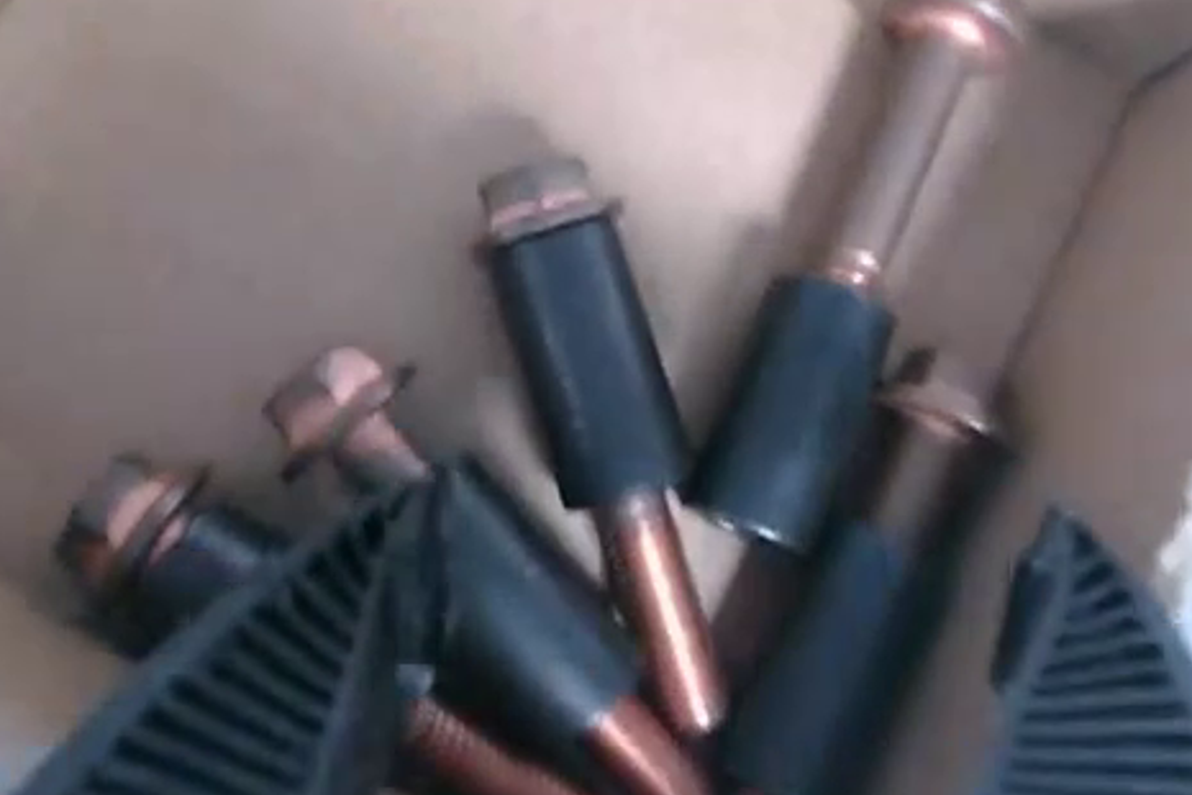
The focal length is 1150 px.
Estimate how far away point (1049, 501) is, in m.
0.143
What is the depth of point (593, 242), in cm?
14.8
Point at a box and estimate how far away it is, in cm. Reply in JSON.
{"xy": [134, 26], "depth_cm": 16.3}
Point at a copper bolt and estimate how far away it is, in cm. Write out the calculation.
Location: (652, 578)
Opposite edges: (626, 498), (698, 734)
Size in pixels = √((698 - 626)² + (734 - 498)²) = 247 px
Actual size ≈ 3.1 cm
Depth = focal length · actual size / size in pixels = 1150 · 3.1 / 247 = 14.4 cm
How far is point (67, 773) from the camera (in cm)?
8.0
